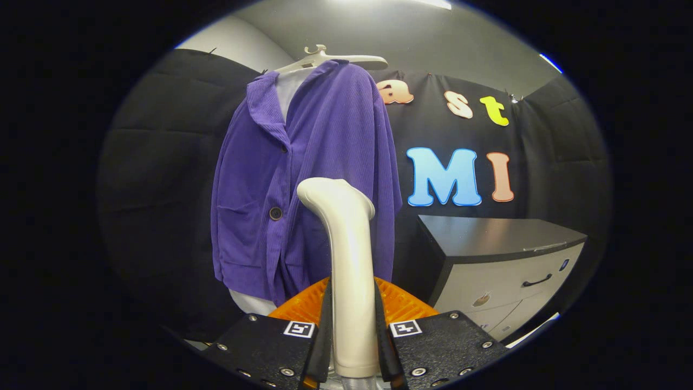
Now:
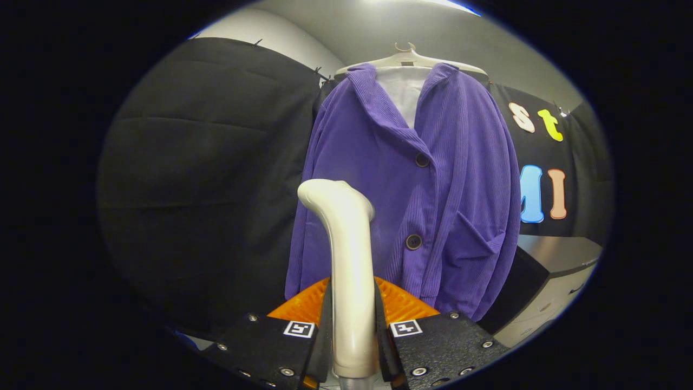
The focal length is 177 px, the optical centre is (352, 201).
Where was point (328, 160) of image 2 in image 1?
[230, 157]
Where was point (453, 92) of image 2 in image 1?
[327, 84]
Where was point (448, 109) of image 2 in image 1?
[316, 100]
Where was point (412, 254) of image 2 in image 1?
[273, 222]
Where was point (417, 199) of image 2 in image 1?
[275, 177]
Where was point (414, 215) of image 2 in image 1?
[272, 190]
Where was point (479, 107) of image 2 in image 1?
[352, 92]
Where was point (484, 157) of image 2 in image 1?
[343, 136]
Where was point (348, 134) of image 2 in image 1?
[243, 134]
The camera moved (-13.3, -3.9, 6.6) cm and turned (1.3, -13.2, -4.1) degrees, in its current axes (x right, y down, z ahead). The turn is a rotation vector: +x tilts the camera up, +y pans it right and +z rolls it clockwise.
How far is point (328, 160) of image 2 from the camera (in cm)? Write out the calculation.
Match in image 1: (230, 157)
Lens distortion: too large to triangulate
Estimated depth ≈ 28.0 cm
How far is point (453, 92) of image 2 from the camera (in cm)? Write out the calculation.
Match in image 1: (327, 84)
Lens distortion: too large to triangulate
Estimated depth ≈ 20.1 cm
